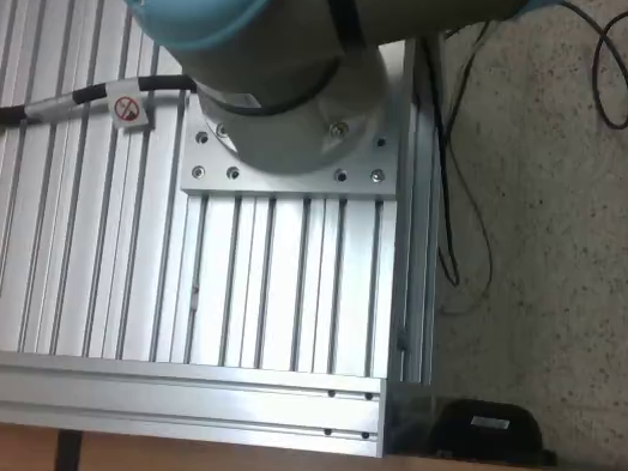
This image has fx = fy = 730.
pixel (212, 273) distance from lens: 23.9 in.
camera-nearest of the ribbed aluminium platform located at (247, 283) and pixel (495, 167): The ribbed aluminium platform located at (247, 283).
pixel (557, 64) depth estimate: 54.3 in.
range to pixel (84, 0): 27.4 in.
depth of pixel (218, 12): 14.0 in.
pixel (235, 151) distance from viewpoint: 23.2 in.
